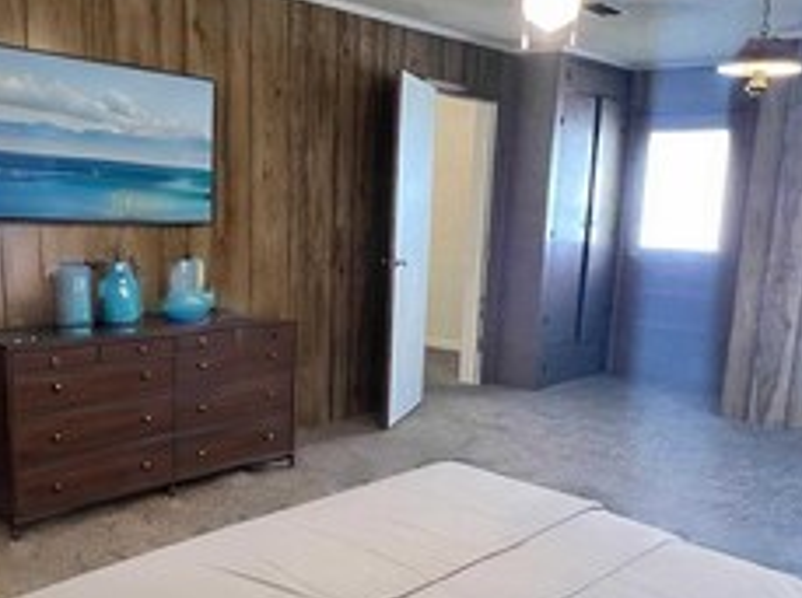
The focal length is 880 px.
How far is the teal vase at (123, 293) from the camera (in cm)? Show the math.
Endpoints: (118, 256), (122, 329)
True size ~ 32.9 cm
Size in the image = sqrt((122 - 118)**2 + (329 - 256)**2) = 73 px
Distance = focal length * true size / size in the image = 880 * 32.9 / 73 = 396.6 cm
